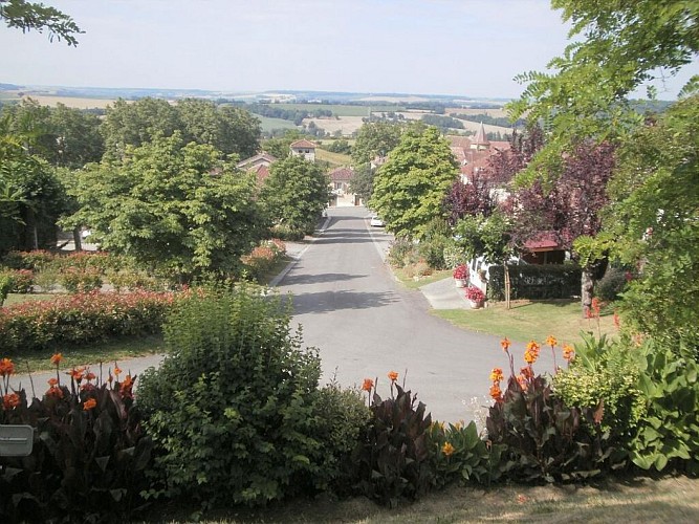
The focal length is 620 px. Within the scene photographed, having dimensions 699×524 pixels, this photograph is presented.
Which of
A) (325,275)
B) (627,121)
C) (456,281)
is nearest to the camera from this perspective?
(627,121)

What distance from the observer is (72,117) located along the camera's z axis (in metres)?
65.3

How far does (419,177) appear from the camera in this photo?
37.9 m

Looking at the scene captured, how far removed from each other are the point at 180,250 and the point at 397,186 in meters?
20.7

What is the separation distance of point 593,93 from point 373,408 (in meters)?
3.74

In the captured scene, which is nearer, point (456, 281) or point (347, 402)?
point (347, 402)

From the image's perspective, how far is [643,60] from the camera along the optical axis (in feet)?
15.0

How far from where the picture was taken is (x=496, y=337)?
57.4ft

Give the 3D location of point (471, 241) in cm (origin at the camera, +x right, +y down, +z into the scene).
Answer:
(403, -68, 2066)

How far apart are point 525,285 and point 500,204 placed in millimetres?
3291

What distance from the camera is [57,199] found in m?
31.8

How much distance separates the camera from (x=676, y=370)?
21.6 ft

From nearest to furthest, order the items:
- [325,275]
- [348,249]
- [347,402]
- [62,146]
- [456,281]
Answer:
[347,402], [456,281], [325,275], [348,249], [62,146]

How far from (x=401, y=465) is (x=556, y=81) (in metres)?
3.73

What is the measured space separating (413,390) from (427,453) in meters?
5.23

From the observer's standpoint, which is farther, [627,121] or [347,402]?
[347,402]

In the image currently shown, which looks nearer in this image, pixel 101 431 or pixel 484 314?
pixel 101 431

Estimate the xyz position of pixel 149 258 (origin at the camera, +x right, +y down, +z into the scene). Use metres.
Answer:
(-6.52, -0.12, 20.31)

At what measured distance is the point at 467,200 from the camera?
2466 centimetres

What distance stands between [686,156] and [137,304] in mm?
13262

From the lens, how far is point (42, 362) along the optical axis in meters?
13.3

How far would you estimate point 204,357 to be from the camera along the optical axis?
582 centimetres

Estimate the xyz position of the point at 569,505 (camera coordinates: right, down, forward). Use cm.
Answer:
(204, 226, 577)
